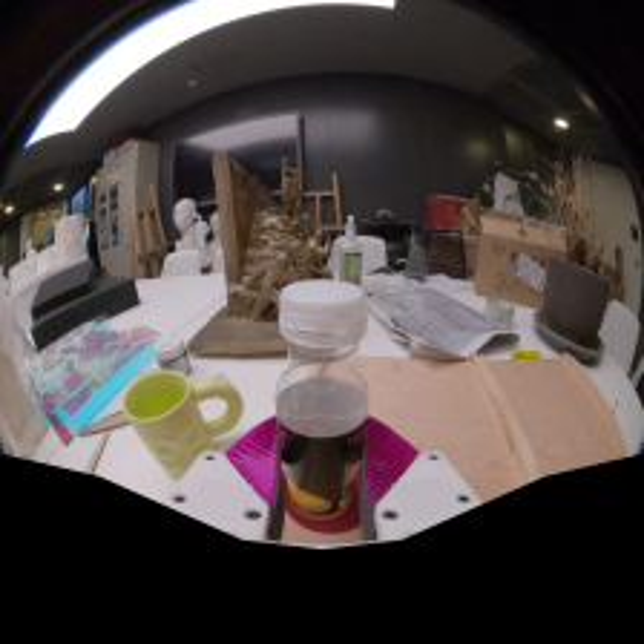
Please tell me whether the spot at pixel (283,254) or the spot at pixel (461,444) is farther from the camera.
spot at pixel (283,254)
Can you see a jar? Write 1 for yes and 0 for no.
1
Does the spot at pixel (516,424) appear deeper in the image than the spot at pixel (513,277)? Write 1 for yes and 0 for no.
0
